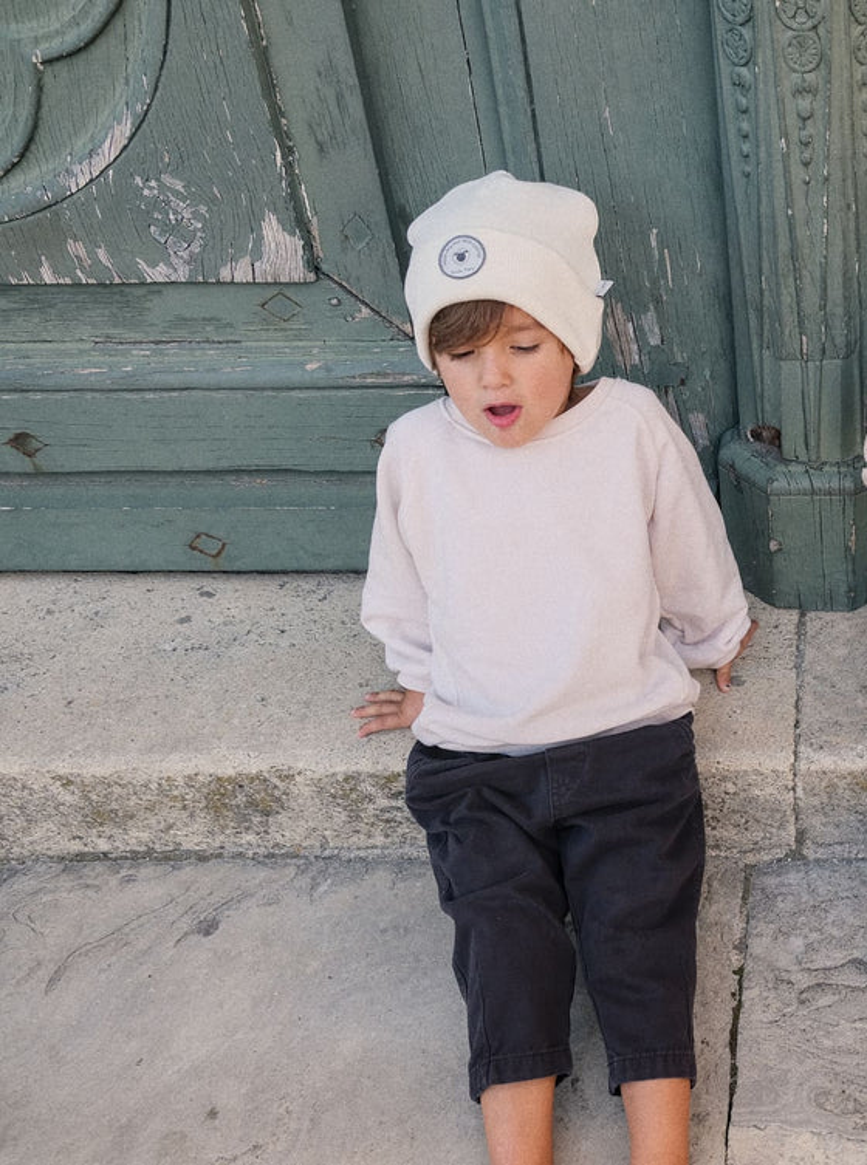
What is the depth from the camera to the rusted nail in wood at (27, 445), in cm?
259.2
